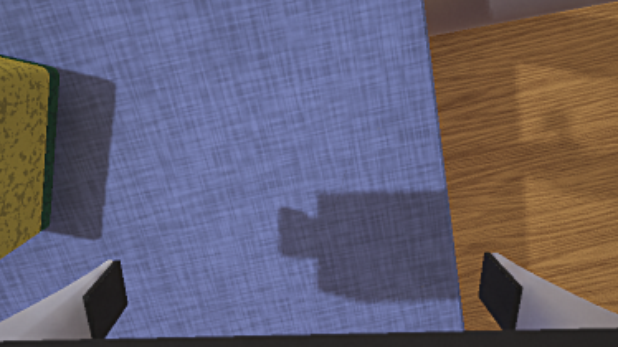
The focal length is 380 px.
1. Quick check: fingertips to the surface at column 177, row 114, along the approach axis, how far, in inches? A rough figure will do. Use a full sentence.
To be level with the surface at column 177, row 114, the gripper must still advance 3 in.
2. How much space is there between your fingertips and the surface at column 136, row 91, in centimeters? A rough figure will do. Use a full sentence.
The gap between the jaw tips and the surface at column 136, row 91 is about 11 cm.
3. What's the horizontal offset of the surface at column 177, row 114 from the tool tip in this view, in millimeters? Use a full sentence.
Measured sideways from the fingers, the position of the surface at column 177, row 114 is 54 mm to the left.
